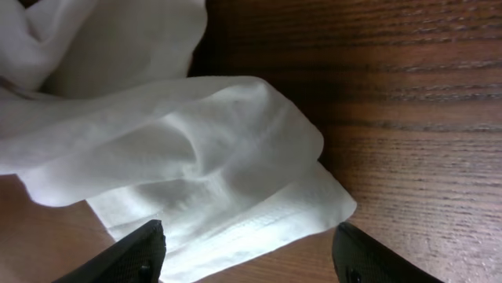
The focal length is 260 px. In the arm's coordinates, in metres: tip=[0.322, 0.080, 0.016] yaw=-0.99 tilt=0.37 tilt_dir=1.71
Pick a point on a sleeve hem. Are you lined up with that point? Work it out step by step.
Sleeve hem: at (259, 212)
Where the gripper would land: (256, 219)
Gap right in the image ≈ 0.001 m
Gap up in the image ≈ 0.004 m
Image right, in the arm's axes = (cos(yaw), sin(yaw)) = (cos(-0.99), sin(-0.99)) = (0.549, -0.836)
Image up, in the arm's axes = (-sin(yaw), cos(yaw)) = (0.836, 0.549)
Move = gap right × image right + gap up × image up = 0.001 × (0.549, -0.836) + 0.004 × (0.836, 0.549) = (0.004, 0.001) m
Target = tip + move = (0.322, 0.080) + (0.004, 0.001) = (0.326, 0.081) m
Distance to move = √(0.004² + 0.001²) = 0.004 m
Lined up (within 0.02 m)? 0.004 < 0.02, so yes
